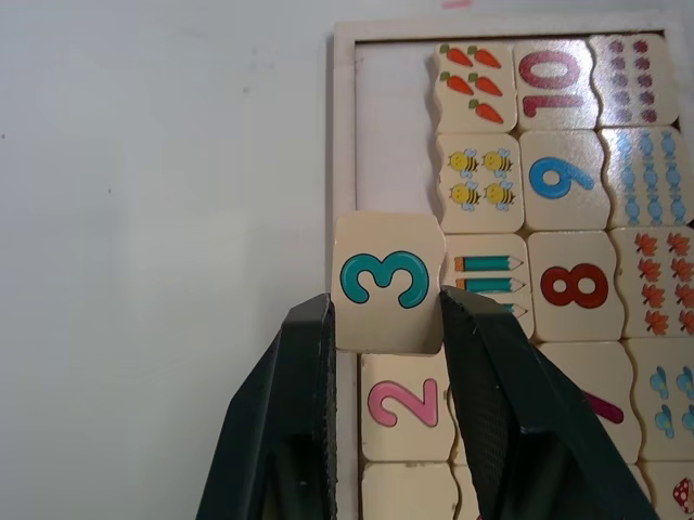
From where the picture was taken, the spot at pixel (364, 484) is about 13 cm away.
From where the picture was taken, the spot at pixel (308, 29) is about 16 cm away.
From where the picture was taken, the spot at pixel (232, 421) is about 6 cm away.
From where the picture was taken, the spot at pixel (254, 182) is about 15 cm away.
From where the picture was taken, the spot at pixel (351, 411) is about 13 cm away.
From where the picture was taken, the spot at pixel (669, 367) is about 13 cm away.
